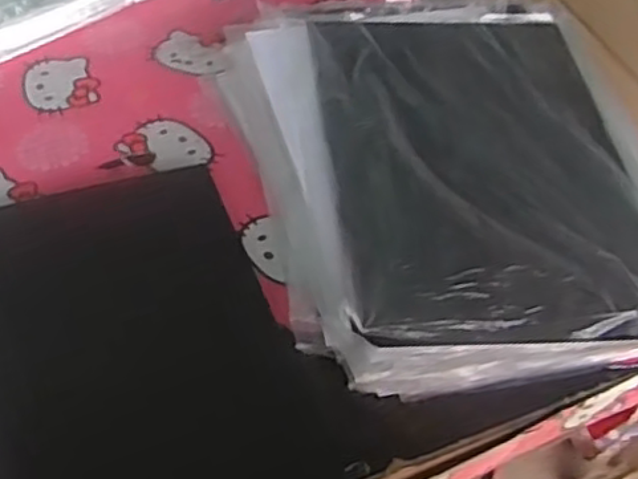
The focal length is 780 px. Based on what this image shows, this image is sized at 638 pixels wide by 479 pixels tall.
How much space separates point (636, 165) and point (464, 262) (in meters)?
0.189

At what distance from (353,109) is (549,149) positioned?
0.564 feet

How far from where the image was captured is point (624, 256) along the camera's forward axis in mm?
630

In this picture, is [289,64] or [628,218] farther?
[289,64]

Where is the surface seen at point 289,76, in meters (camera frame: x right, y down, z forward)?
(-0.029, -0.149, 0.737)

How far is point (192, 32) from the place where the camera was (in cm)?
87.5

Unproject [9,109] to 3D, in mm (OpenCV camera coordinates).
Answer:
(-304, -128, 755)

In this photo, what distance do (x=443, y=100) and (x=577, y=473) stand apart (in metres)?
1.079

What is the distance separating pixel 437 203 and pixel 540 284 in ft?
0.341

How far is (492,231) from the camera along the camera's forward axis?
2.105ft

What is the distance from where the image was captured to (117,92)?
78.9 centimetres

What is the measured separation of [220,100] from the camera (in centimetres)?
78.5

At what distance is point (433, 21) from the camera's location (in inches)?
32.59

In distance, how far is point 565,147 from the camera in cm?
70.8

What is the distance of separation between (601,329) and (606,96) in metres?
0.253

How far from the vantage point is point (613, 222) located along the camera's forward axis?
0.654m

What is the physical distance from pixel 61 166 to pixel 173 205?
161 millimetres

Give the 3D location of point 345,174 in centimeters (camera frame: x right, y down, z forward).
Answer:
(2.0, -5.2, 65.4)

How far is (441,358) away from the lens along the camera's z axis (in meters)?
0.570
